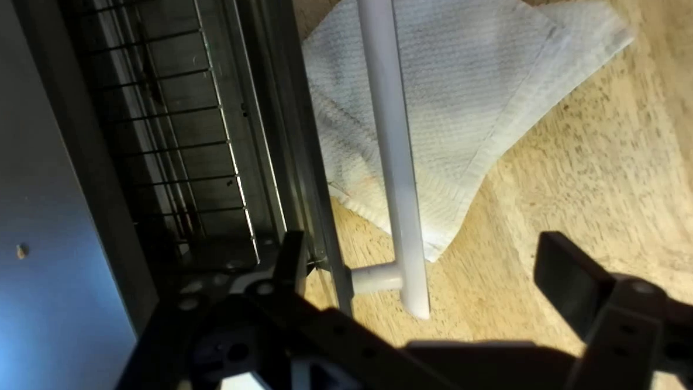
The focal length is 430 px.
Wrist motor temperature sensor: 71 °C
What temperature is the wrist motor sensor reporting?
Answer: The wrist motor sensor is reporting 71 °C.
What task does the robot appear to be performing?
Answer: Opening or closing a toaster oven door
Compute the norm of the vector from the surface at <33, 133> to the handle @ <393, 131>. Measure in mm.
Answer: 154 mm
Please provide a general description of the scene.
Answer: A dark appliance resembling a toaster oven, with a wire rack inside, stands on a light wooden surface. Its door has a pale bar handle, and a white cloth lies on the surface beyond it. Black gripper parts are visible along the lower edge of the view.
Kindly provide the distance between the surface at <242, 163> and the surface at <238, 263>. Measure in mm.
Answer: 80 mm
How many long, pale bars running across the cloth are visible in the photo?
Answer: There is one such bar.
